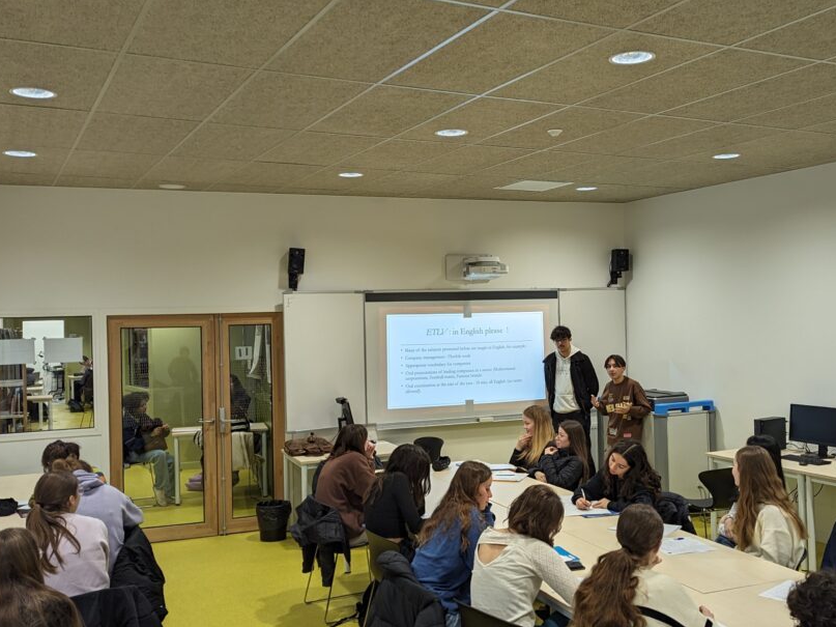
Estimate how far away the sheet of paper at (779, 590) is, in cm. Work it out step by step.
Opposite edges: (762, 597), (794, 581)
Real size: about 15.4 cm
Apparent size = sqrt((794 - 762)^2 + (597 - 581)^2) = 36 px
Focal length: about 840 px
Distance from the camera = focal length * real size / apparent size = 840 * 15.4 / 36 = 359.3 cm
